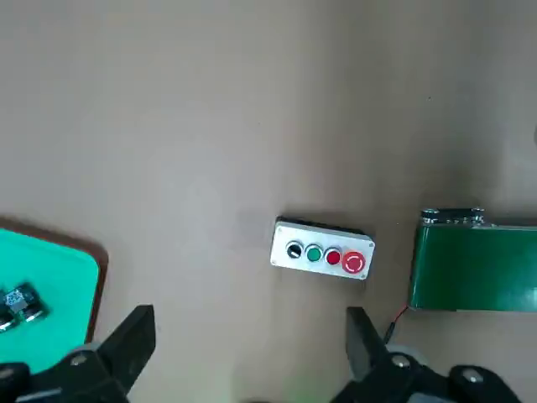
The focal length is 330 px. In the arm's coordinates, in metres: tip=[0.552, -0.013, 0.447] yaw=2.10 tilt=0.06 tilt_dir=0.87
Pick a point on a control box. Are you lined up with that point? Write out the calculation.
Control box: at (323, 254)
Where the gripper would land: (264, 188)
Offset right in the image ≈ 0.100 m
Offset up in the image ≈ -0.105 m
Image right, in the arm's axes = (cos(yaw), sin(yaw)) = (cos(2.10), sin(2.10)) = (-0.505, 0.863)
Image up, in the arm's axes = (-sin(yaw), cos(yaw)) = (-0.863, -0.505)
Move = offset right × image right + offset up × image up = 0.100 × (-0.505, 0.863) + (-0.105) × (-0.863, -0.505) = (0.040, 0.139) m
New position = tip + move = (0.552, -0.013) + (0.040, 0.139) = (0.592, 0.126) m
Length of the move = √(0.040² + 0.139²) = 0.145 m
Lined up (within 0.02 m)? 0.145 ≥ 0.02, so no
